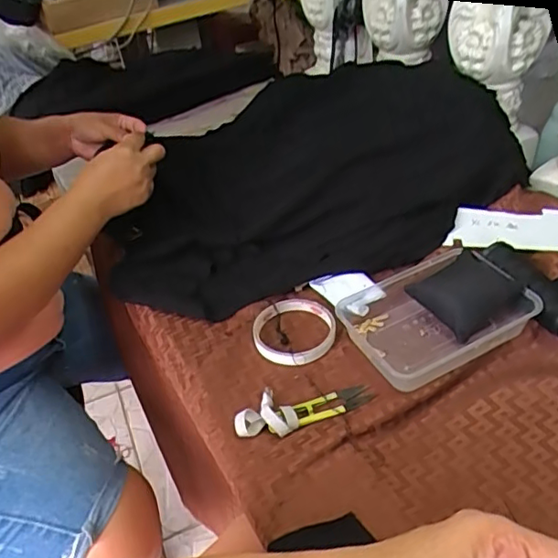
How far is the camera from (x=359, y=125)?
2.631 feet

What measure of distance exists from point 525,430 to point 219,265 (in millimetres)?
382

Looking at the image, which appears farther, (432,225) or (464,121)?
(464,121)

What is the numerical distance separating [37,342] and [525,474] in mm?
596

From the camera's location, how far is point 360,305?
0.588 m

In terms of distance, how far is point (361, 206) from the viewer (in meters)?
0.676

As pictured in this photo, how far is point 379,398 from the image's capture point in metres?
0.511

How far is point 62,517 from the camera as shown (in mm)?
626

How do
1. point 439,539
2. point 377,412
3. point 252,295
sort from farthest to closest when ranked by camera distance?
point 252,295
point 377,412
point 439,539

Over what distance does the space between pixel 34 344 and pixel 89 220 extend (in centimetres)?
22.6

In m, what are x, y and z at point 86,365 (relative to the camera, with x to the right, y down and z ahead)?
(-0.294, 0.132, 0.853)

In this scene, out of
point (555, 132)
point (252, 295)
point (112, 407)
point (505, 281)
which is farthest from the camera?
point (112, 407)

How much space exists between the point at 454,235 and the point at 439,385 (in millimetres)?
205

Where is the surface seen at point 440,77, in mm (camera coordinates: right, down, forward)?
(245, -306, 848)

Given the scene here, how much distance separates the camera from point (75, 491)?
0.642m

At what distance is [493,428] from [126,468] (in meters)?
0.469

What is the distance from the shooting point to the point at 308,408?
0.501 metres

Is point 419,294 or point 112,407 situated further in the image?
point 112,407

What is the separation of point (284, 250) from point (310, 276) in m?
0.057

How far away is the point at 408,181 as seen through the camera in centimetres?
67.2

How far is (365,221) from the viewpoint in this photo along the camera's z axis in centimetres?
66.3

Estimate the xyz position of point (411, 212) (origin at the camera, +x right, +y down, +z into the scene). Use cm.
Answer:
(15.5, -7.8, 65.5)
